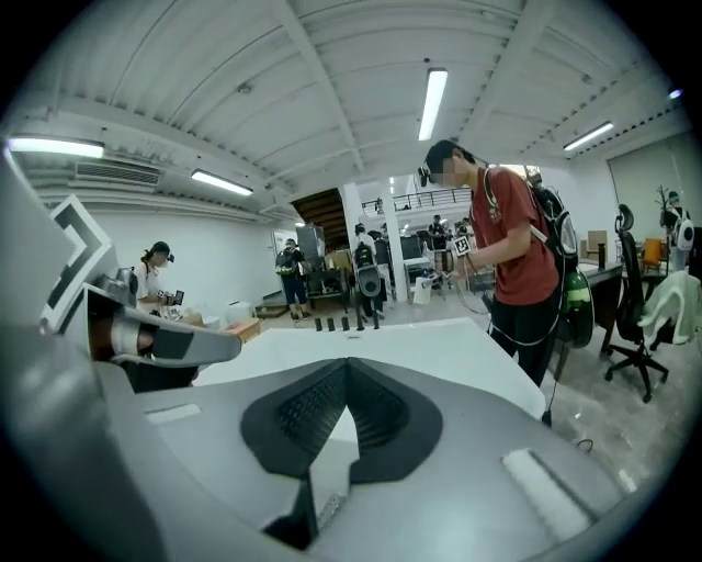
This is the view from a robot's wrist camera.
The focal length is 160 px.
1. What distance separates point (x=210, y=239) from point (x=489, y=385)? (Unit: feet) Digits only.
14.0
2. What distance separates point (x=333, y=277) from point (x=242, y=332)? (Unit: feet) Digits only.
7.1
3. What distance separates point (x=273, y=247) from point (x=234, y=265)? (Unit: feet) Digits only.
4.5
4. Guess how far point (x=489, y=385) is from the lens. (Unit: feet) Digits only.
1.4
